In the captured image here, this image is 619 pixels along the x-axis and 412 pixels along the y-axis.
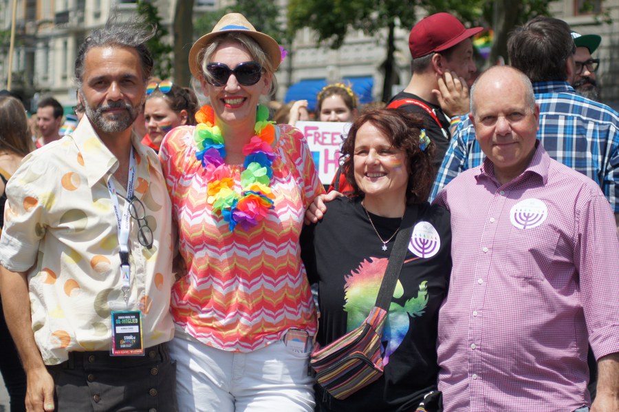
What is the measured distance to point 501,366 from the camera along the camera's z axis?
294 centimetres

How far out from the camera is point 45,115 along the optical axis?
8.77m

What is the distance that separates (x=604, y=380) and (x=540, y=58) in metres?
1.69

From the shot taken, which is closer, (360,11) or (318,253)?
(318,253)

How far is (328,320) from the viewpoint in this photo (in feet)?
10.6

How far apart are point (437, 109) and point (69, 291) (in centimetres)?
256

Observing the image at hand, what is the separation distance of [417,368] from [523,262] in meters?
0.64

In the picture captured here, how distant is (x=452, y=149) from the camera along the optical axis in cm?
387

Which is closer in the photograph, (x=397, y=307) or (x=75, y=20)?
(x=397, y=307)

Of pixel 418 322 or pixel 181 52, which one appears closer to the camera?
pixel 418 322

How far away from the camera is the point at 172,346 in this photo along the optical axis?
329 centimetres

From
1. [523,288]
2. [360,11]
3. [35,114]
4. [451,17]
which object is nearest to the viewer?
[523,288]

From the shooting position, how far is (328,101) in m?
7.19

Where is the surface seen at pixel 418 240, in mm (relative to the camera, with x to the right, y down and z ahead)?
(477, 149, 3207)

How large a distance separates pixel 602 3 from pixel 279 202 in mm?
22766

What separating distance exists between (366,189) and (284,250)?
46cm

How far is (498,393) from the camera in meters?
2.94

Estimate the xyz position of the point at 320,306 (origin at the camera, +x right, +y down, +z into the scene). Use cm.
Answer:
(5, 45, 328)

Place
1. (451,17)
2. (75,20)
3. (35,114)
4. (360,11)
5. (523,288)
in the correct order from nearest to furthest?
1. (523,288)
2. (451,17)
3. (35,114)
4. (360,11)
5. (75,20)

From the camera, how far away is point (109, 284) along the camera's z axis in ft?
9.68

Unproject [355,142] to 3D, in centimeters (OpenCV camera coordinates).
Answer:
(21, -29, 338)

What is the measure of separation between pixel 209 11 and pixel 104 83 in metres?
35.2

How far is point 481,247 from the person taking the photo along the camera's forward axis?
305cm
